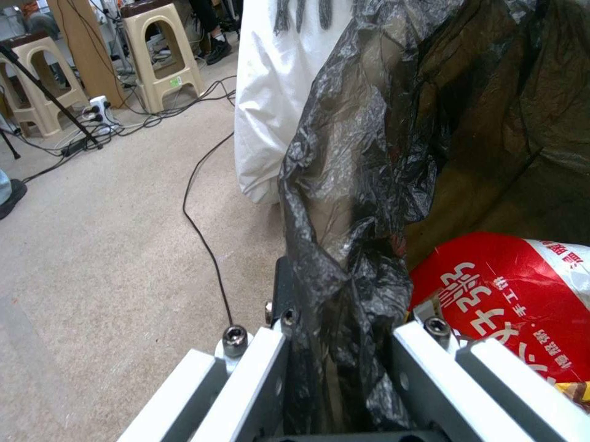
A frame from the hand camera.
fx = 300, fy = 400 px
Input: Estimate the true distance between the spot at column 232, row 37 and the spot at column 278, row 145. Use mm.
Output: 2058 mm.
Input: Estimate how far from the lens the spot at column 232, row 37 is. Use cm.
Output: 241.0 cm.
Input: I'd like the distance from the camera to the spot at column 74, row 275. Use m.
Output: 0.877 m.
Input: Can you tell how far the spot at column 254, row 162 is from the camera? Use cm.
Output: 70.5 cm.
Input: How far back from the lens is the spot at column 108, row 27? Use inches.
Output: 80.6 in.
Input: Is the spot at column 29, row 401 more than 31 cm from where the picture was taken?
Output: Yep.
